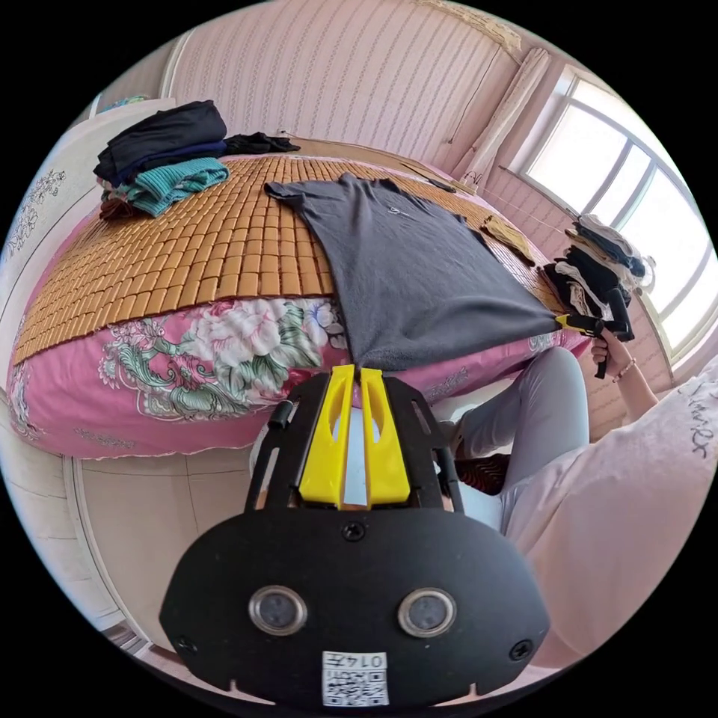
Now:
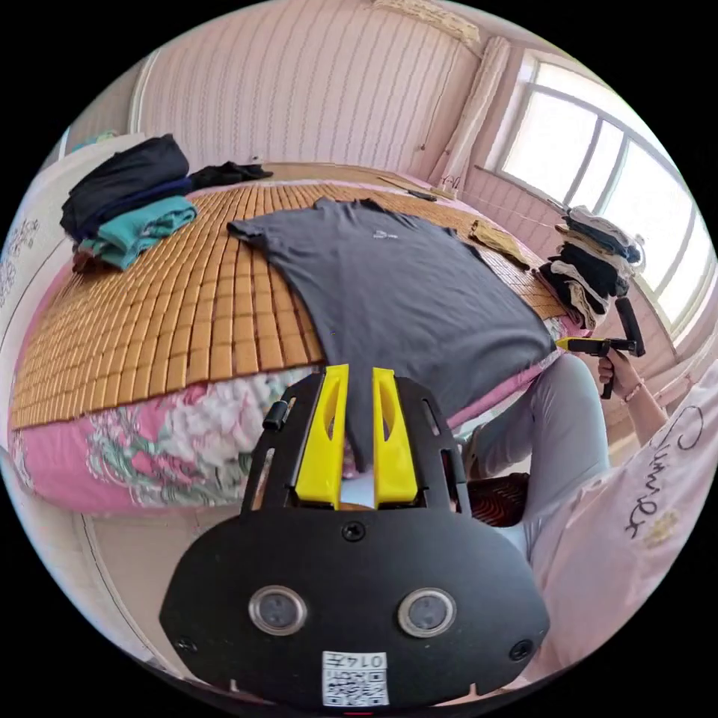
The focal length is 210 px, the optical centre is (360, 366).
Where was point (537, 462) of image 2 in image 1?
[519, 440]
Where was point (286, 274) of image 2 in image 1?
[311, 228]
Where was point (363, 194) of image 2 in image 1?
[384, 176]
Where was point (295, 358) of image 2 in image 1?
[311, 289]
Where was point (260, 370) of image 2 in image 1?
[281, 294]
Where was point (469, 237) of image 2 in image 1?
[480, 228]
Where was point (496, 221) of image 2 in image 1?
[512, 221]
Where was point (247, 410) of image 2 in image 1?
[266, 323]
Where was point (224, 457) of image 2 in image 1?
[240, 359]
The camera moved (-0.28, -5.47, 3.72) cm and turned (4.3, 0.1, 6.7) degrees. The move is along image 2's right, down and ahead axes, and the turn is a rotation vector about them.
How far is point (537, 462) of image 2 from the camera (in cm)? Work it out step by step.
Same point in image 1: (519, 440)
Lens distortion: too large to triangulate
Depth ≈ 33.2 cm
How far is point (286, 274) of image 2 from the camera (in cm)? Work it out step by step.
Same point in image 1: (311, 228)
Lens distortion: too large to triangulate
Depth ≈ 25.5 cm
